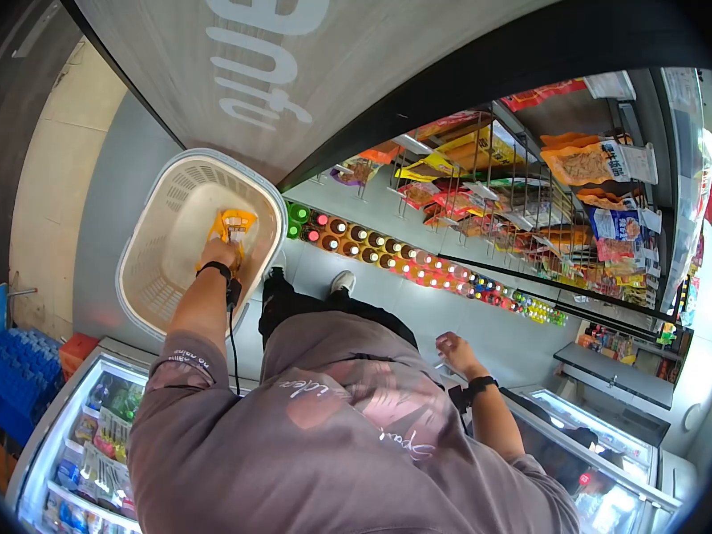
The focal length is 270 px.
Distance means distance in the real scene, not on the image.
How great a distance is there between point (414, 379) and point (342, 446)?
0.619 ft

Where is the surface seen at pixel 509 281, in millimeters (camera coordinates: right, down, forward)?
(1225, 117, 1937)

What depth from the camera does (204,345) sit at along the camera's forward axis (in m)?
0.281

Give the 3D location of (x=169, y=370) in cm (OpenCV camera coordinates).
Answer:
(-19.2, 10.9, 22.0)

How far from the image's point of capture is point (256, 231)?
0.743 meters

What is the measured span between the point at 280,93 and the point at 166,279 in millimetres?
724

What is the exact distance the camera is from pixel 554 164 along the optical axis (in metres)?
0.498

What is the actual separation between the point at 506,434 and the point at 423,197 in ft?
3.693

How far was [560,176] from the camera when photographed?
0.525m

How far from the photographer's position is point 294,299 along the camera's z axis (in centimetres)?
85.9

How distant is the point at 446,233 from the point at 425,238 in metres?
0.145

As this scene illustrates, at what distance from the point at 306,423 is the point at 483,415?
0.403m

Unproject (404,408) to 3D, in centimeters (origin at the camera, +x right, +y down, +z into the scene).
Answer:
(5.9, 16.9, 29.2)

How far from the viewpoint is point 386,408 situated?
0.285 meters

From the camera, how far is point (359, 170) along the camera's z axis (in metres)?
1.087

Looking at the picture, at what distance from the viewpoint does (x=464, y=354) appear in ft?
1.844

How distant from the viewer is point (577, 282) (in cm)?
146.0
